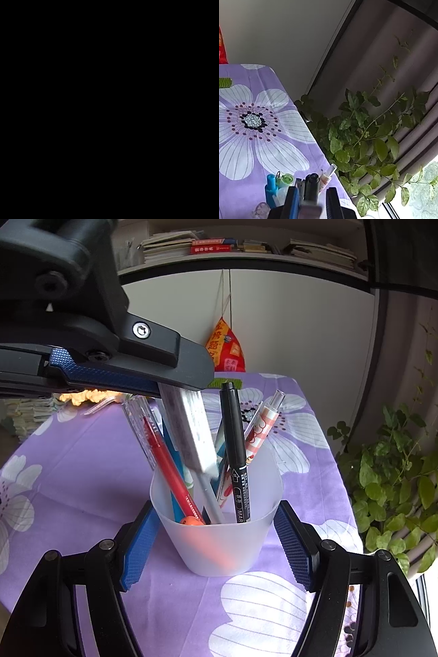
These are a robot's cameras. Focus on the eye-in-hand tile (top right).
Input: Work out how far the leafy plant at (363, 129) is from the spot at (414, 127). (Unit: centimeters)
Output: 22.9
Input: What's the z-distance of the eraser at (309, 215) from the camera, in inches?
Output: 4.2
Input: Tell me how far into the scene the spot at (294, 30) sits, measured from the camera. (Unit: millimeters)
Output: 693
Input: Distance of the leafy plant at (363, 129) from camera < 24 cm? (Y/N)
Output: N
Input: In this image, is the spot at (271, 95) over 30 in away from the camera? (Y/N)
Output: N
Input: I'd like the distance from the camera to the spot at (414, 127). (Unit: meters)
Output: 0.653
